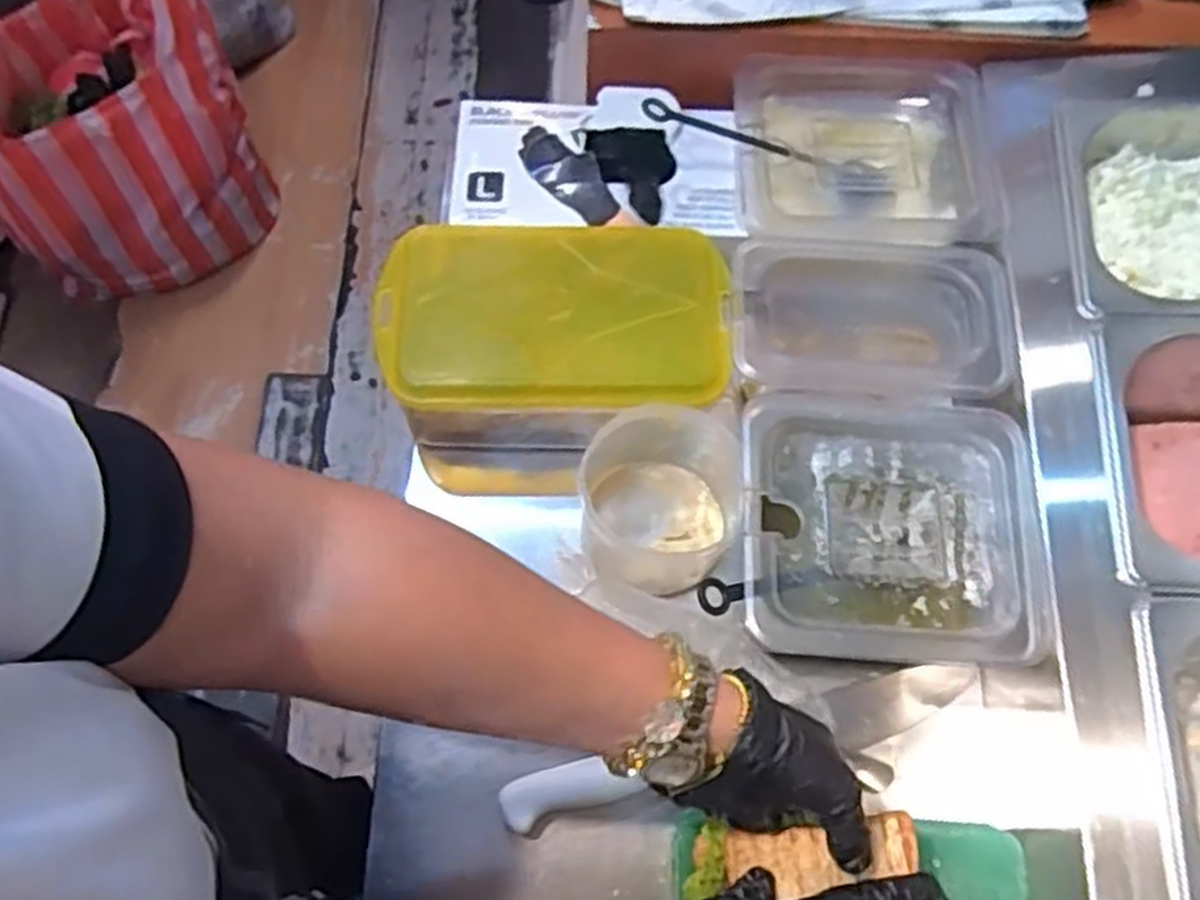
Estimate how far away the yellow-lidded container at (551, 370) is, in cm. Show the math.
Edges: (374, 356), (733, 356)
Actual span ~ 25.3 cm
Span in pixels = 733 - 374 = 359 px
Focal length ~ 920 px
Depth = focal length * actual span / span in pixels = 920 * 25.3 / 359 = 64.8 cm
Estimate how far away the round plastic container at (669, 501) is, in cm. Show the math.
Edges: (659, 405), (659, 597)
Actual span ~ 12.6 cm
Span in pixels = 597 - 405 = 192 px
Depth = focal length * actual span / span in pixels = 920 * 12.6 / 192 = 60.4 cm
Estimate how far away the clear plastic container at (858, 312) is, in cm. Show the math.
Edges: (734, 321), (1014, 328)
Actual span ~ 18.5 cm
Span in pixels = sqrt((1014 - 734)**2 + (328 - 321)**2) = 280 px
Depth = focal length * actual span / span in pixels = 920 * 18.5 / 280 = 60.8 cm
